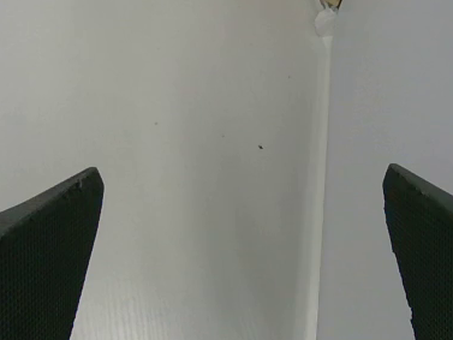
Would moving the gripper ahead by 10 centimeters carry its fingertips past the white corner connector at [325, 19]?
=> Nope.
Which sideways direction, as seen in the image, moves the gripper away from the white corner connector?
=> Left.
